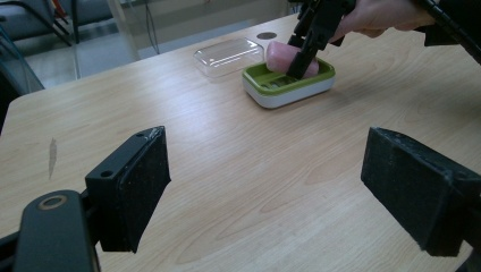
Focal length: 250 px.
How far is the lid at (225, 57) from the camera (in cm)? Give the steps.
True span ≈ 13.7 cm
Endpoints: (198, 67), (261, 46)
Span in pixels = √((261 − 198)² + (67 − 46)²) = 66 px
Distance from the camera = focal length × true span / span in pixels = 250 × 13.7 / 66 = 51.9 cm
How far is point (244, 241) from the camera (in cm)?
22.6
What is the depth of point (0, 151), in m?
0.365
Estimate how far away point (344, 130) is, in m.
0.324
